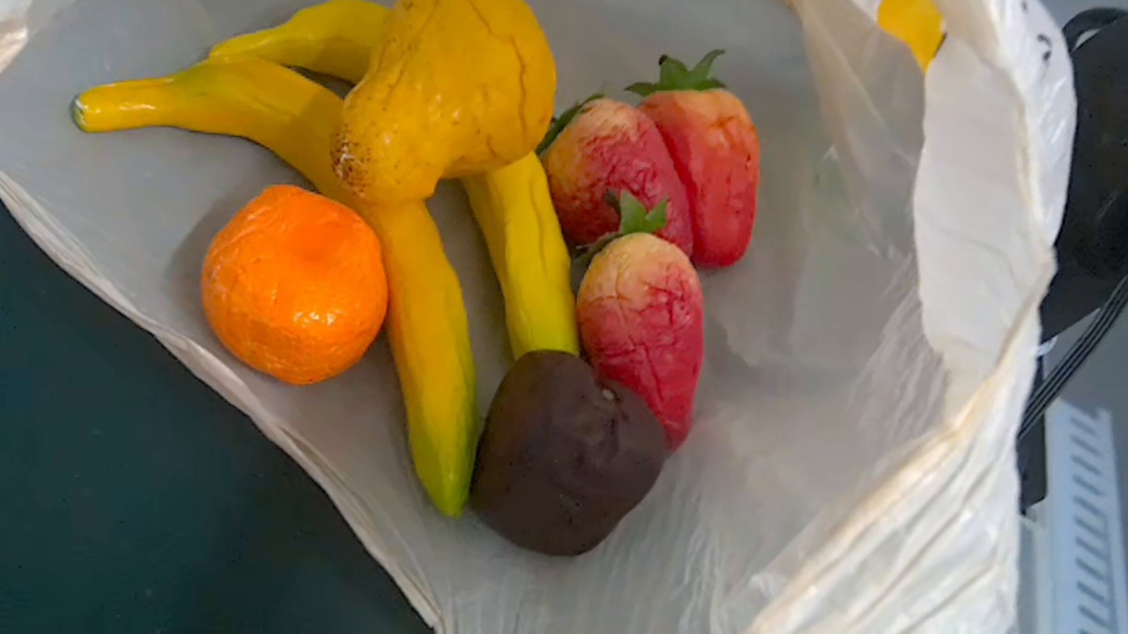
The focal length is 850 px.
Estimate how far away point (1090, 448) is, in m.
0.430
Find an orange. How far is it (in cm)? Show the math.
Location: (292, 264)
Endpoints: (211, 243), (380, 327)
Apparent span = √((380 − 211)² + (327 − 243)²) = 189 px
Real span ≈ 5.7 cm
Distance from the camera = focal length × real span ÷ apparent span = 850 × 5.7 ÷ 189 = 25.6 cm
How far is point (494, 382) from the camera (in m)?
0.308
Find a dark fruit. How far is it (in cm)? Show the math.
Location: (568, 462)
Endpoints: (509, 541), (608, 383)
Apparent span = √((608 − 509)² + (541 − 383)²) = 186 px
Real span ≈ 5.6 cm
Distance from the camera = focal length × real span ÷ apparent span = 850 × 5.6 ÷ 186 = 25.6 cm
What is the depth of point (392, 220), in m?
0.295
